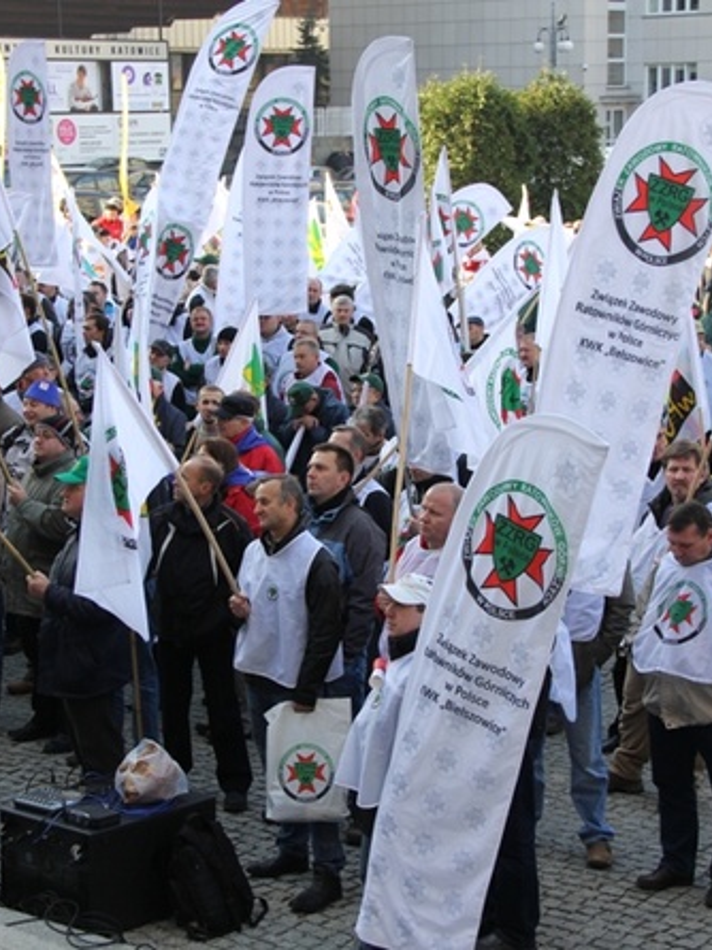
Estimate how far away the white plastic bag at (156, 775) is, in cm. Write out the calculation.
Edge pixels: (114, 781), (188, 780)
True size ≈ 31.4 cm
Apparent size = √((188 - 114)² + (781 - 780)²) = 74 px
Focal length ≈ 1910 px
Depth = focal length × true size / apparent size = 1910 × 31.4 / 74 = 810.5 cm
